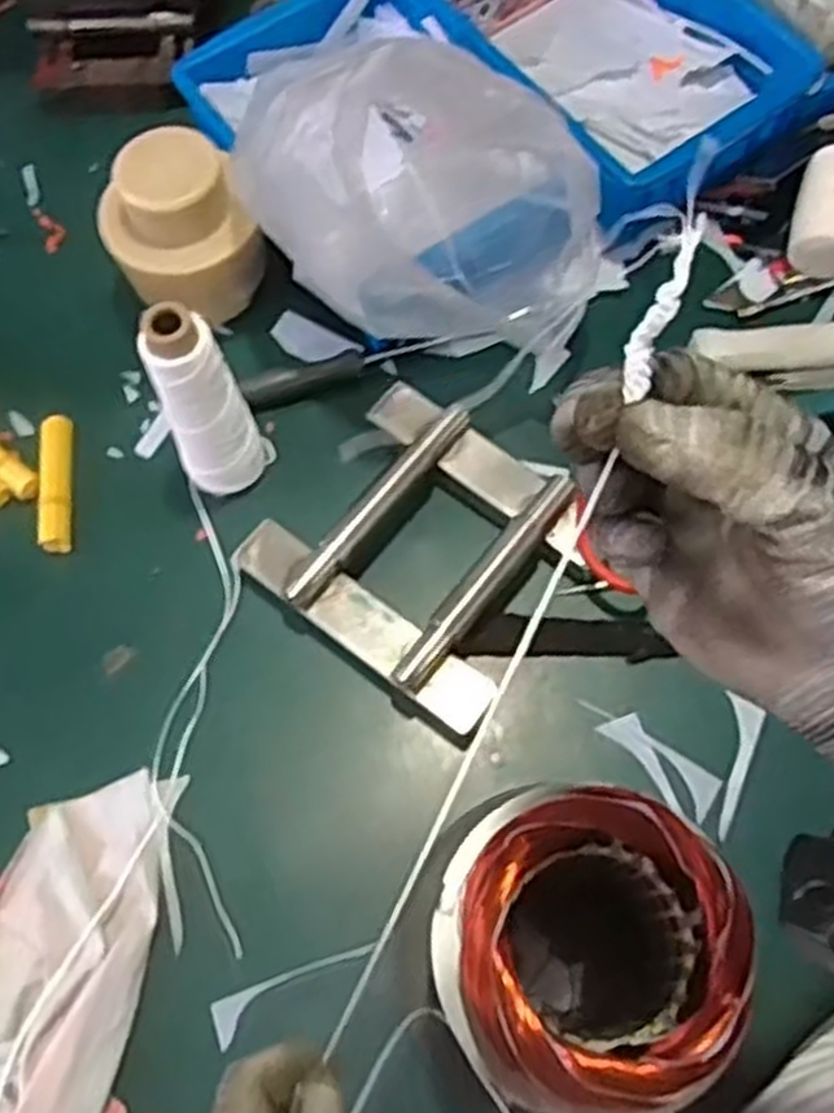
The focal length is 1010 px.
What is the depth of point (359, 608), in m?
0.658
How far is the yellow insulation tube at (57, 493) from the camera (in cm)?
72.2
